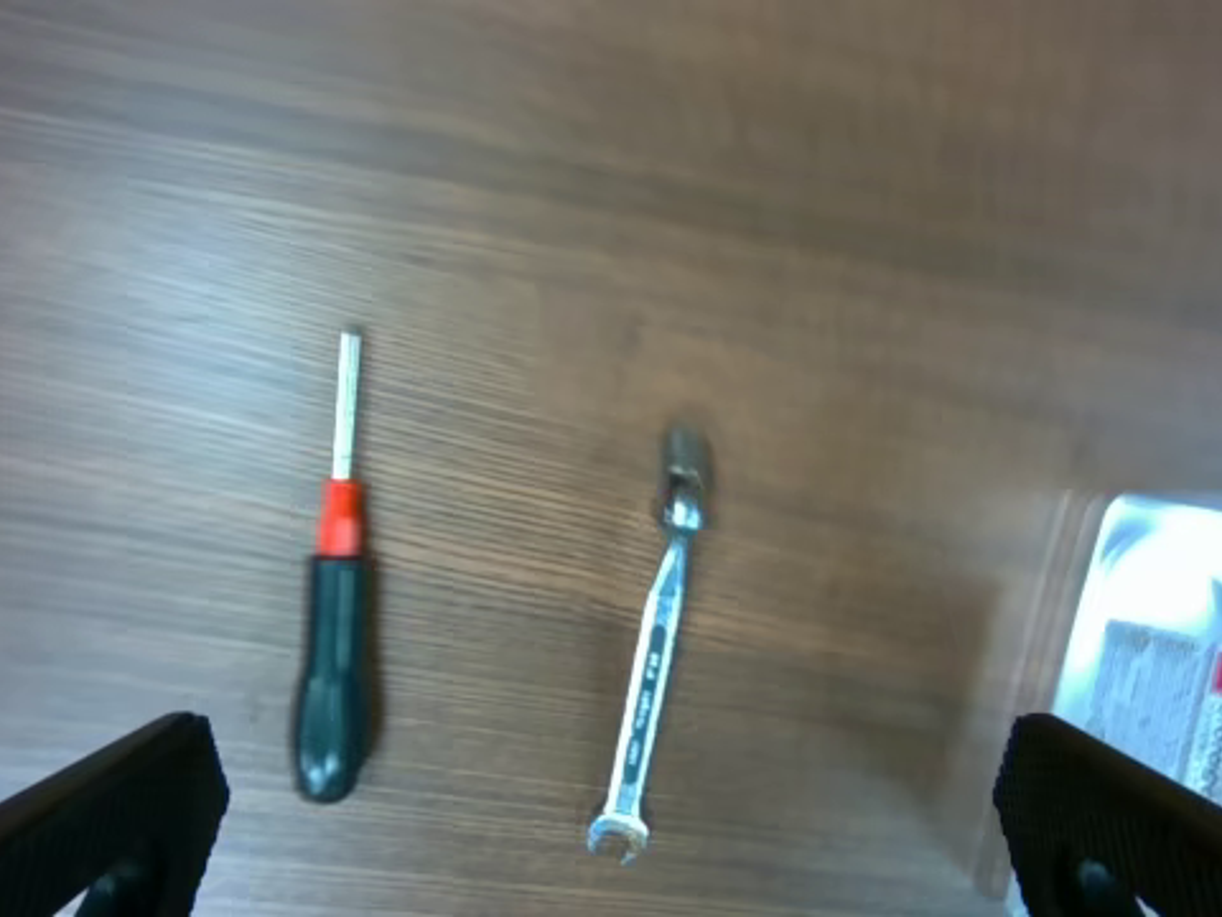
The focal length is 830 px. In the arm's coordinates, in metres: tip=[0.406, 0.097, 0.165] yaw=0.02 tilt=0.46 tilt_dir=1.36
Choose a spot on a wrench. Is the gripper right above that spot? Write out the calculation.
Wrench: pixel (619, 824)
Spot straight below the gripper: (555, 555)
Offset right in the image ≈ 0.022 m
Offset up in the image ≈ -0.091 m
Image right, in the arm's axes = (cos(yaw), sin(yaw)) = (cos(0.02), sin(0.02)) = (1.000, 0.020)
Image up, in the arm's axes = (-sin(yaw), cos(yaw)) = (-0.020, 1.000)
Move = offset right · image right + offset up · image up = 0.022 · (1.000, 0.020) + (-0.091) · (-0.020, 1.000) = (0.024, -0.091) m
Target = tip + move = (0.406, 0.097) + (0.024, -0.091) = (0.430, 0.006) m
Distance to move = √(0.024² + (-0.091)²) = 0.094 m
Lined up (within 0.02 m)? 0.094 ≥ 0.02, so no
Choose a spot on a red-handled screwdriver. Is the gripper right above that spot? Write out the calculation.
Red-handled screwdriver: pixel (329, 711)
Spot straight below the gripper: (555, 555)
Offset right in the image ≈ -0.069 m
Offset up in the image ≈ -0.046 m
Image right, in the arm's axes = (cos(yaw), sin(yaw)) = (cos(0.02), sin(0.02)) = (1.000, 0.020)
Image up, in the arm's axes = (-sin(yaw), cos(yaw)) = (-0.020, 1.000)
Move = offset right · image right + offset up · image up = -0.069 · (1.000, 0.020) + (-0.046) · (-0.020, 1.000) = (-0.068, -0.047) m
Target = tip + move = (0.406, 0.097) + (-0.068, -0.047) = (0.338, 0.050) m
Distance to move = √((-0.068)² + (-0.047)²) = 0.083 m
Lined up (within 0.02 m)? 0.083 ≥ 0.02, so no
